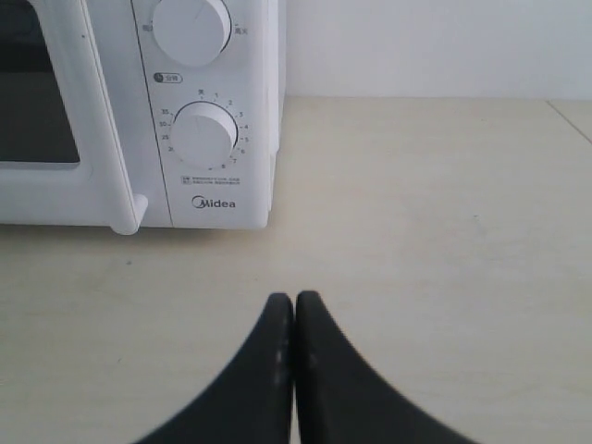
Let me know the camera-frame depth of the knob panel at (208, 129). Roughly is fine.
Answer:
31 centimetres
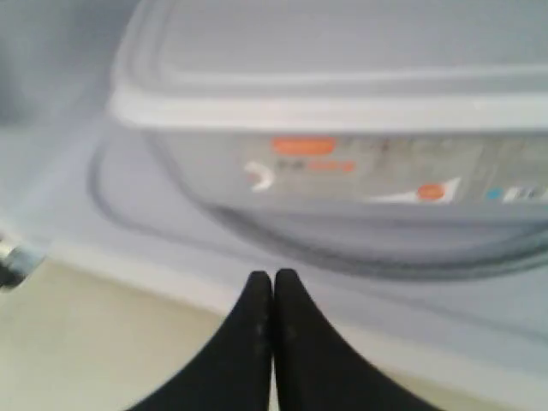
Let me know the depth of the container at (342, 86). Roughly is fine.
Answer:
10 centimetres
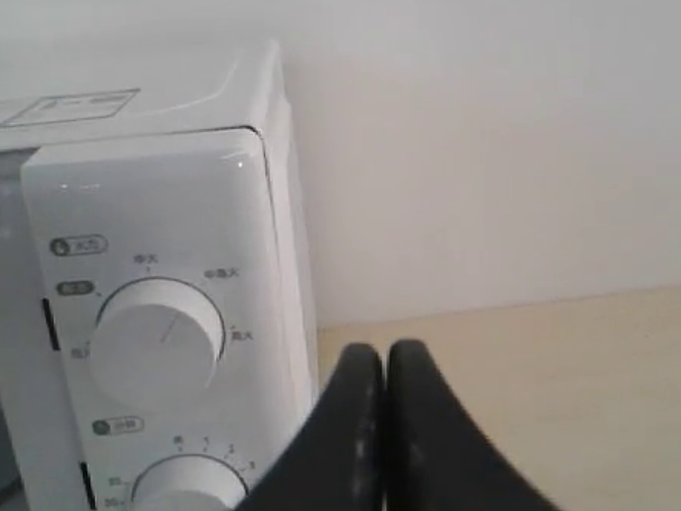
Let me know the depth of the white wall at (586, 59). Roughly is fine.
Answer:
57 centimetres
